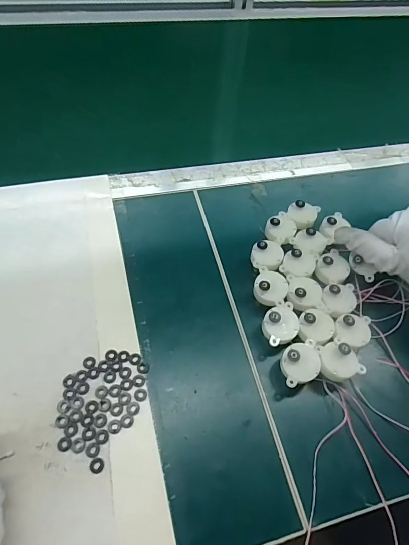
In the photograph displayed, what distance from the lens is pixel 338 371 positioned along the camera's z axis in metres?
0.292

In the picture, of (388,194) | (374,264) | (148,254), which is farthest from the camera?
(388,194)

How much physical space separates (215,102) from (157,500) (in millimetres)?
860

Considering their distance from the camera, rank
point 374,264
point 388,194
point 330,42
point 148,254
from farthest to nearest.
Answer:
point 330,42 → point 388,194 → point 148,254 → point 374,264

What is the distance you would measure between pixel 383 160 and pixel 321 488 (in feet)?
1.358

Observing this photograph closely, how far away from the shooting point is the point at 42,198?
15.82 inches

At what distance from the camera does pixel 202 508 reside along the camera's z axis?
10.26 inches

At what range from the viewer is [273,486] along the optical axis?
0.890 feet

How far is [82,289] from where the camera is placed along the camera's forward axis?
347 mm

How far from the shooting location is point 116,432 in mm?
277

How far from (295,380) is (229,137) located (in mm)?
786

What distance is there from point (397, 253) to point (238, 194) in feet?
0.625

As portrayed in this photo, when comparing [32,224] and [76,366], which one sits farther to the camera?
[32,224]

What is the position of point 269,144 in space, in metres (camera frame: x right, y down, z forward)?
(0.178, -0.353, 0.963)

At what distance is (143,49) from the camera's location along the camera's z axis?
0.727 m

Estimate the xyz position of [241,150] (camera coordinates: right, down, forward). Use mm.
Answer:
(101, -334, 958)

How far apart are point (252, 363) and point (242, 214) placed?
0.583 ft

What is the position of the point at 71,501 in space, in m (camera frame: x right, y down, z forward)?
(-0.095, 0.164, 0.251)

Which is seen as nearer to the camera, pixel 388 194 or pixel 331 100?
pixel 388 194

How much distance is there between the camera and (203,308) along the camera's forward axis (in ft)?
1.134

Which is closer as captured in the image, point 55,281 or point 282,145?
point 55,281

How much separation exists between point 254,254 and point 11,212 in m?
0.269

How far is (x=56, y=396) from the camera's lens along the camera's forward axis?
0.287 m
